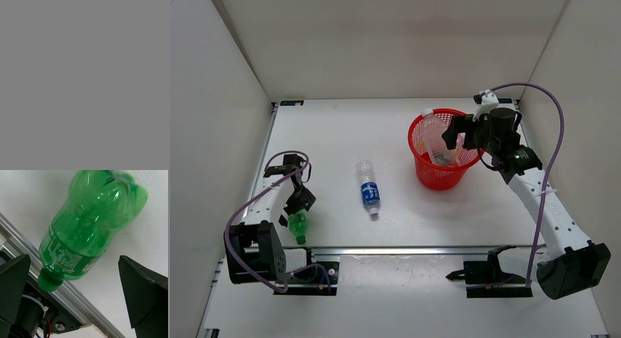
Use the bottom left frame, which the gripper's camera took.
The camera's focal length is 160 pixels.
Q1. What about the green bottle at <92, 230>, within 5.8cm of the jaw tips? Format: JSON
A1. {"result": true}

